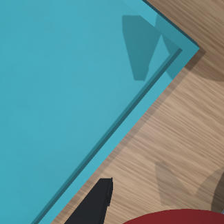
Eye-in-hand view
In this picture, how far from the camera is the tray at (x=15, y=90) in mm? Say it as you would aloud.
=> Two hundred fifty-five millimetres
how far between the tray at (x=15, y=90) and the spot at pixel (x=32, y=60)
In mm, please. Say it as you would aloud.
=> Twenty-eight millimetres
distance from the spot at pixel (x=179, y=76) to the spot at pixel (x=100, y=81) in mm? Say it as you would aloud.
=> Fifty-eight millimetres
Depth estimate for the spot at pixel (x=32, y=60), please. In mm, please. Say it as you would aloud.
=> Two hundred forty-three millimetres
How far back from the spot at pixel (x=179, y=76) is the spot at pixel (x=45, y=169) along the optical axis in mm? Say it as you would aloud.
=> Forty-six millimetres
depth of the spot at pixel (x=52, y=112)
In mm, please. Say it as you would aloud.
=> Two hundred fifty-eight millimetres
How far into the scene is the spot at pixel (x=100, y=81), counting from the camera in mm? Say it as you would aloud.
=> Two hundred forty-two millimetres
